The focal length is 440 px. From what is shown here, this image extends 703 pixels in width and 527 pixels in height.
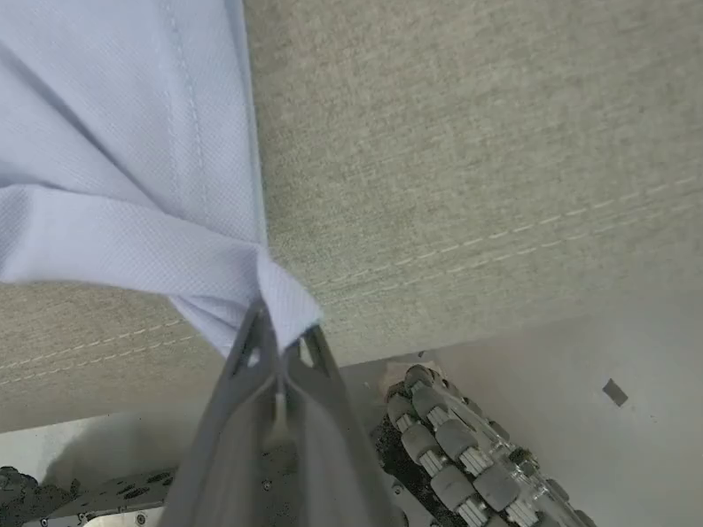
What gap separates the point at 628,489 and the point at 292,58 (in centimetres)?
43.7

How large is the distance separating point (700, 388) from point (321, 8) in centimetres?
42.6

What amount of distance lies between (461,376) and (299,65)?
0.351 metres

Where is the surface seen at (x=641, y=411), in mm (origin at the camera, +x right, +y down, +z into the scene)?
(232, 120, 392)

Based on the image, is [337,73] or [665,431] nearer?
[337,73]

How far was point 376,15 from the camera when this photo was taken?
111 millimetres

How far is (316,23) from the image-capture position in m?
0.114

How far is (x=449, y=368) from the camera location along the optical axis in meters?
0.413

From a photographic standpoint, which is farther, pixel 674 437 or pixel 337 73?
pixel 674 437

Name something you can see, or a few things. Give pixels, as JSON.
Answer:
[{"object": "bench", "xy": [512, 112]}]

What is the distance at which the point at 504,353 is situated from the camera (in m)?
0.407

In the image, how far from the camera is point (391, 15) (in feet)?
0.363

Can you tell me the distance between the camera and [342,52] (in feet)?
0.376

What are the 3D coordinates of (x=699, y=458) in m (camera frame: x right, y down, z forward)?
(0.273, 0.154, 0.385)

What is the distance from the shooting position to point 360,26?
0.367 feet

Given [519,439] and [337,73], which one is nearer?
[337,73]

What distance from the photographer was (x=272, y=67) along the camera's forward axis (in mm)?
116

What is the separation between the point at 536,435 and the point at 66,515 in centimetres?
39.9
